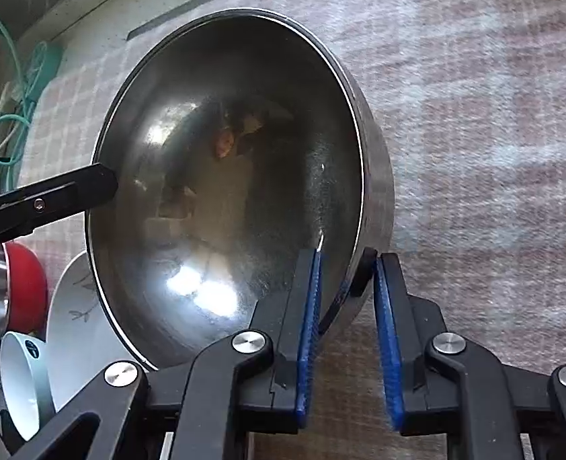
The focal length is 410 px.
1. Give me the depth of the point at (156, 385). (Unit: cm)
About 8.0 cm from the camera.
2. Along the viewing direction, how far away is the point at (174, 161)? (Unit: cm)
Around 18.3 cm.
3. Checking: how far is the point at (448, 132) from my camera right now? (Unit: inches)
Maybe 7.6 in.
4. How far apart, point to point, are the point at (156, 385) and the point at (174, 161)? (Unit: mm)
Looks like 123 mm.
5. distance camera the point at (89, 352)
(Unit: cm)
Estimated at 30.4 cm.
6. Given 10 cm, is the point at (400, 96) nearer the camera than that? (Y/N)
N
